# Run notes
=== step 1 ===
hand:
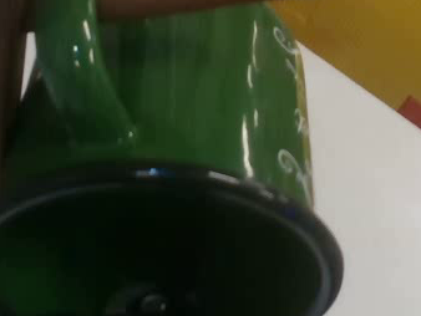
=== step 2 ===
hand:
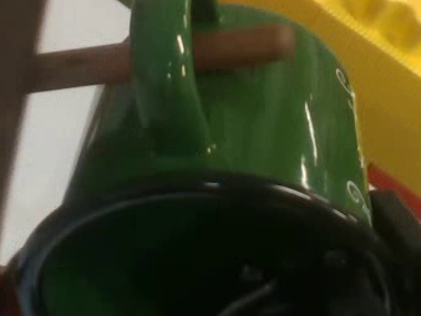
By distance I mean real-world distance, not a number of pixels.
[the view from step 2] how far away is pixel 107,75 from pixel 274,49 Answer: 0.047 m
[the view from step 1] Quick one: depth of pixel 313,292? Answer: 0.197 m
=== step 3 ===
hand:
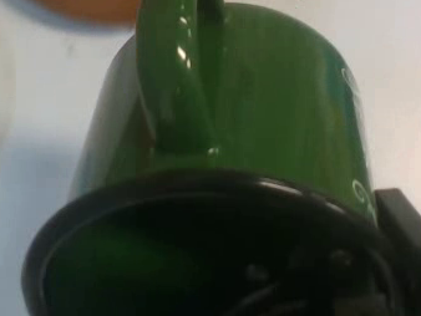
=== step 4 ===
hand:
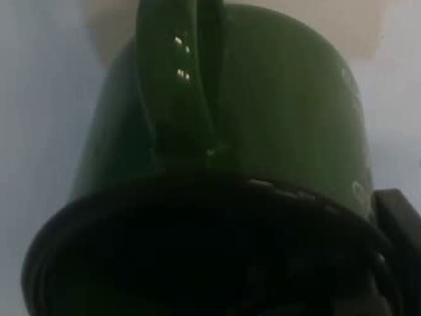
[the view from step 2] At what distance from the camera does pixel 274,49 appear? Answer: 0.160 m
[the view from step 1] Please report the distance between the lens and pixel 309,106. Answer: 0.506 m
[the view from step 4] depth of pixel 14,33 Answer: 0.255 m
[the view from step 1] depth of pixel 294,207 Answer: 0.169 m
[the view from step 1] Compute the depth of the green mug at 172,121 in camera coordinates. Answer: 0.168 m
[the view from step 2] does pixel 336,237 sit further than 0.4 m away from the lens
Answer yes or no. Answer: no
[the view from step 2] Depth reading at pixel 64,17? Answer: 0.561 m
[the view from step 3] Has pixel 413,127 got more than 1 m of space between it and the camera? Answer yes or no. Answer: no
